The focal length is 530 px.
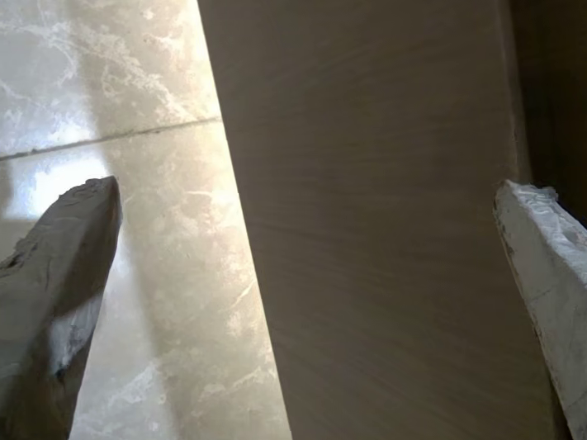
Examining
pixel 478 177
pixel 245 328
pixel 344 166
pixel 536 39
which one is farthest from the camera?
pixel 245 328

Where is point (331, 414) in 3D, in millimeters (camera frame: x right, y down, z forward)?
(25, 130, 357)

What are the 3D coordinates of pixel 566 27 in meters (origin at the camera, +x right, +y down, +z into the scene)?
(0.076, -0.054, 0.153)

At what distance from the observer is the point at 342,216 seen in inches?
11.01

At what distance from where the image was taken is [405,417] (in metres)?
0.274

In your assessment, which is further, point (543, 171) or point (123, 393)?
point (123, 393)

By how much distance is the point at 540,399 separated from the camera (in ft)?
0.622

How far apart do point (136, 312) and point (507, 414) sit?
45.2 centimetres

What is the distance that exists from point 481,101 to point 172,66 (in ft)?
1.540

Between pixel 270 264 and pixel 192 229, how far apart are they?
0.241 m

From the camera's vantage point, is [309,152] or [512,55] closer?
[512,55]

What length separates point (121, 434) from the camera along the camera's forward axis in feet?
1.891

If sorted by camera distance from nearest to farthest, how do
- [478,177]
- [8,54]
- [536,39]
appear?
[536,39] → [478,177] → [8,54]

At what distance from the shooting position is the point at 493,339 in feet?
0.666

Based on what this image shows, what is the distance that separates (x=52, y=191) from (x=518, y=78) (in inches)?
19.20

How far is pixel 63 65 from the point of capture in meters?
0.537

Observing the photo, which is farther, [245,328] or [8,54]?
[245,328]

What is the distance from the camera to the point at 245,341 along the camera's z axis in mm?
639

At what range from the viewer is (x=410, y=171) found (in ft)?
0.726

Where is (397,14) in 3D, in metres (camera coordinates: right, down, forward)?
(0.039, -0.078, 0.206)

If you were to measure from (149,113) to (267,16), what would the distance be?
0.313 meters

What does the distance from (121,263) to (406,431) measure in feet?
1.279

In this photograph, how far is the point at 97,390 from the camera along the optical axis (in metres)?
0.563
